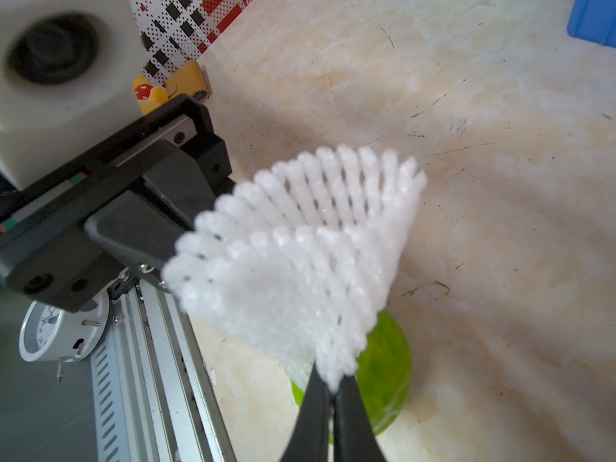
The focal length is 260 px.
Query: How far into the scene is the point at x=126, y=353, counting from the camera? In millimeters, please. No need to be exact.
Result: 309 millimetres
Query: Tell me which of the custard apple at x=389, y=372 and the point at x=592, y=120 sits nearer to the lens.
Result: the custard apple at x=389, y=372
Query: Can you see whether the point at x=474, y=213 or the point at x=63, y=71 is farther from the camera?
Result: the point at x=474, y=213
